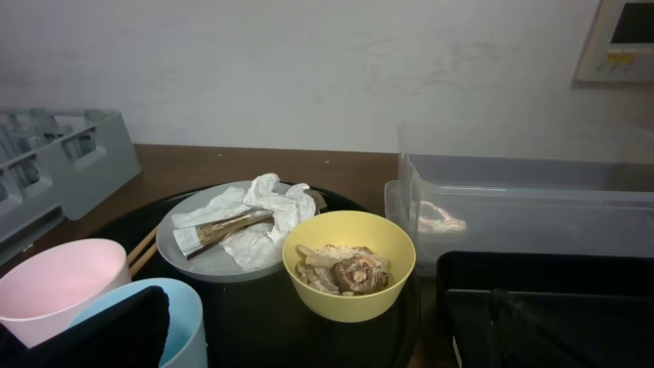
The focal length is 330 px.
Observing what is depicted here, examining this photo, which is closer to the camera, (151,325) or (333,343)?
(151,325)

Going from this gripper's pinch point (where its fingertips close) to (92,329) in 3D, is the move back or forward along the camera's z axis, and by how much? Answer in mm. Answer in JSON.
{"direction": "back", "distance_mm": 28}

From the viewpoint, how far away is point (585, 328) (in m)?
0.280

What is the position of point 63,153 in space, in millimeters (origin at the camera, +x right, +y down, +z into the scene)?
(-328, -36, 414)

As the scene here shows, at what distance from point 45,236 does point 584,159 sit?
0.720 meters

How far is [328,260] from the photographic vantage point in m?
0.326

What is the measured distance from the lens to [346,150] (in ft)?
2.073

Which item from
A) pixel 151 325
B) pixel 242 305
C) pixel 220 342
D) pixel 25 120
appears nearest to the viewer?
pixel 151 325

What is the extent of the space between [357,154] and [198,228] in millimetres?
321

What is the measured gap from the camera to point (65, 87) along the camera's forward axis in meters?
0.636

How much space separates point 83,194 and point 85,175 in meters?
0.026

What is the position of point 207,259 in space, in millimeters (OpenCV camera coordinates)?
(-125, 82, 357)

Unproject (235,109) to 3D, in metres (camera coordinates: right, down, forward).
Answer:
(-0.165, -0.136, 0.619)

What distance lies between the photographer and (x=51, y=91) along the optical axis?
2.112ft

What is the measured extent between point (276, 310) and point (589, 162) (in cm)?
47.2

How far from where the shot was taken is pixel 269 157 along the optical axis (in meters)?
0.602

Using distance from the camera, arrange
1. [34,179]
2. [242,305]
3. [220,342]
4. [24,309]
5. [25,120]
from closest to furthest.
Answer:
[24,309], [220,342], [242,305], [34,179], [25,120]

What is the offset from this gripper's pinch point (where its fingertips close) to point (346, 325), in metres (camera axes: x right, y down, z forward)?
(0.020, 0.087, 0.188)

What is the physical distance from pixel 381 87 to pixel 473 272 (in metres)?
0.362

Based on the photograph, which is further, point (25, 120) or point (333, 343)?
point (25, 120)

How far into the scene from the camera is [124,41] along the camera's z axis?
0.582 m

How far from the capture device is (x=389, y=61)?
0.549m

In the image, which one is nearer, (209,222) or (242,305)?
(242,305)

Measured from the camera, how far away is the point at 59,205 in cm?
40.7

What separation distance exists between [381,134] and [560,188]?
291 millimetres

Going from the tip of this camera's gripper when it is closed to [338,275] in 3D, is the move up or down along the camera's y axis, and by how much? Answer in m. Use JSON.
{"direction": "down", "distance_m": 0.050}

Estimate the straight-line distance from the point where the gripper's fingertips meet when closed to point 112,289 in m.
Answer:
0.184
